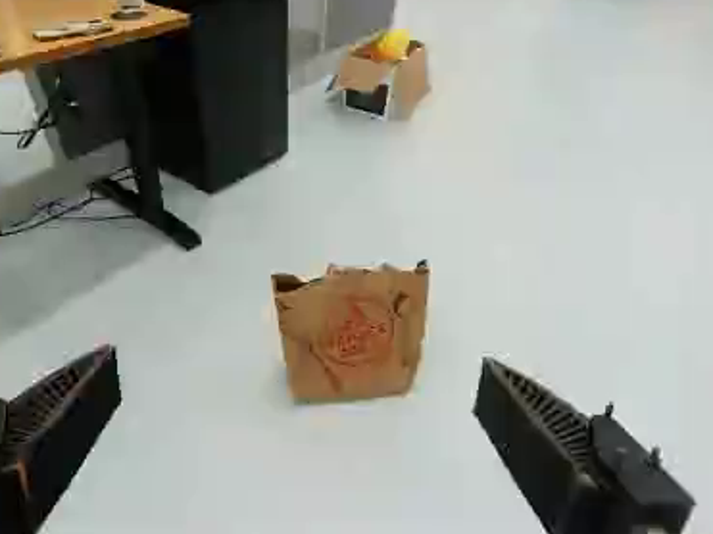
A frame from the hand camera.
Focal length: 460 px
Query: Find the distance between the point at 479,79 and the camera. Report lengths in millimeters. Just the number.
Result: 2938
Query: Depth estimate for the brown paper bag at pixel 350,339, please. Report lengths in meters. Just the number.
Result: 1.066
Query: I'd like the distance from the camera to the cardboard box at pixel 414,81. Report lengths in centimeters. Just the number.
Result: 245.4
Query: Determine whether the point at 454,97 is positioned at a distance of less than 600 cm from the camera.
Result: Yep.
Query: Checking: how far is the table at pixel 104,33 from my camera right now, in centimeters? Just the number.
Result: 92.0
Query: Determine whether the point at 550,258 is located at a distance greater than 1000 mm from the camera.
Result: Yep.
